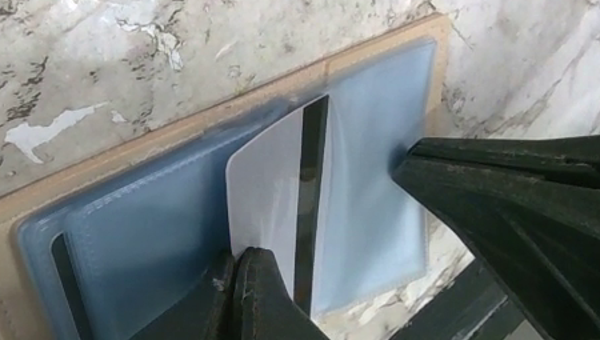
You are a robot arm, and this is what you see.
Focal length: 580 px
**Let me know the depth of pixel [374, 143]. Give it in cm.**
Pixel [374, 143] sits about 18.9 centimeters away.

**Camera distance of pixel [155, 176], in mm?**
129 millimeters.

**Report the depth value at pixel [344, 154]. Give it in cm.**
It's roughly 18.1 centimeters from the lens.

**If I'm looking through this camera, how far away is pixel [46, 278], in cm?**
Maybe 11.9 centimeters.

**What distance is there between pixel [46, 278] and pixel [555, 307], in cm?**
Somewhere around 15.3 centimeters.

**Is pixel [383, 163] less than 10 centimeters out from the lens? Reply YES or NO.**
NO

